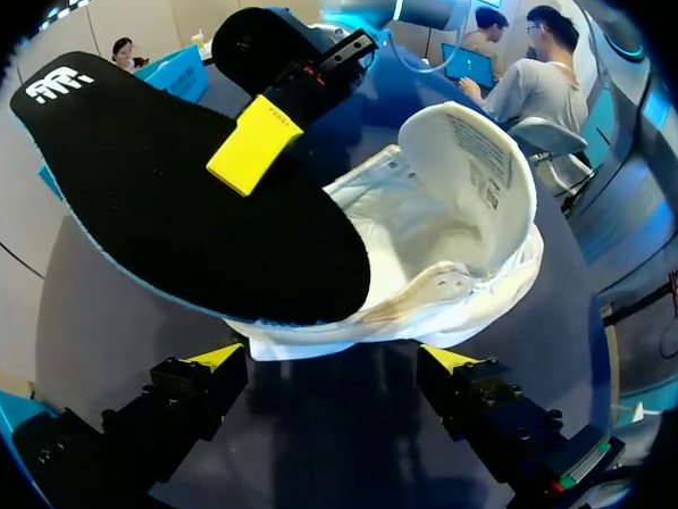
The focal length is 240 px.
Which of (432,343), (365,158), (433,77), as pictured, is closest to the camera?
(432,343)

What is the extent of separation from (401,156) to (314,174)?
0.565 feet

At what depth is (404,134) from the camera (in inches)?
4.08

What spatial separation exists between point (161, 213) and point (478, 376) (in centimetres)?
12.6

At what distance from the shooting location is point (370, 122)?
33.3 cm

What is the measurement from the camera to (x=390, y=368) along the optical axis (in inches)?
6.92

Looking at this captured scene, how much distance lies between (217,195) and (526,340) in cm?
28.3

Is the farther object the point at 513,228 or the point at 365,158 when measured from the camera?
the point at 365,158

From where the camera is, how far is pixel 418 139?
102 millimetres

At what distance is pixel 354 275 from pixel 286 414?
0.130 metres

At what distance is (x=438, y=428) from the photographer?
14.9 centimetres

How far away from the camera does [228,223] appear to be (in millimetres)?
80

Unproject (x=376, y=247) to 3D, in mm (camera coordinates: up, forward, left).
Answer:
(6, 181, -28)

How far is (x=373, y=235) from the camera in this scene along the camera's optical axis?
0.176 metres

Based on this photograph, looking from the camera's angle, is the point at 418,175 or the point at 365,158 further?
the point at 365,158

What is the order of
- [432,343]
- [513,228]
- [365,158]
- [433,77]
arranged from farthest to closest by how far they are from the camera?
[433,77], [365,158], [432,343], [513,228]

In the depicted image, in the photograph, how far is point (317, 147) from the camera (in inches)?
11.71

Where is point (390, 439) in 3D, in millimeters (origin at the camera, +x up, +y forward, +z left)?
(-147, 147, -42)

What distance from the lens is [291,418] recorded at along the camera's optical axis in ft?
0.506

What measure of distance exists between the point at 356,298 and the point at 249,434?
151 millimetres

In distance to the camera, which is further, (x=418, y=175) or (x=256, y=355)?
(x=256, y=355)

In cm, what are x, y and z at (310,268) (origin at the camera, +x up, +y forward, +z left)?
(-0.6, 9.9, 1.2)

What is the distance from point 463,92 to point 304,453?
2.368 ft
